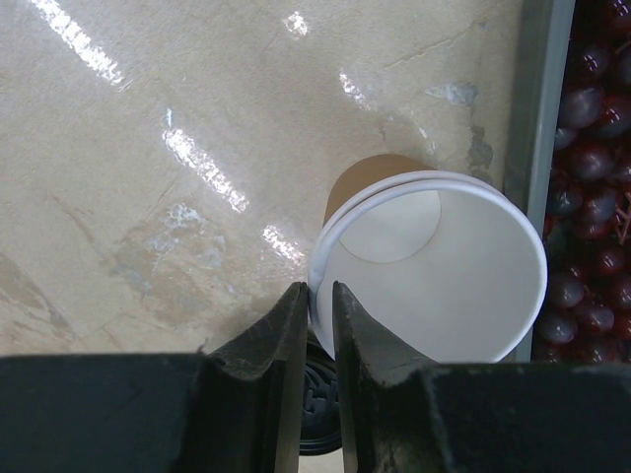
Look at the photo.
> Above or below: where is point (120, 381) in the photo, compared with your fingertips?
In the photo, point (120, 381) is below the fingertips.
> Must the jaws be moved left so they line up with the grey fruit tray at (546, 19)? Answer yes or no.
no
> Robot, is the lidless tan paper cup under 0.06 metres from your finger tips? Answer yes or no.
no
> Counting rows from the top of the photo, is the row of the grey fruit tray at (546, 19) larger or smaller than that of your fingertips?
The row number is smaller for the grey fruit tray at (546, 19).
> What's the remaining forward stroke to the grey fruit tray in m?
To be level with the grey fruit tray, the gripper must still advance 0.077 metres.
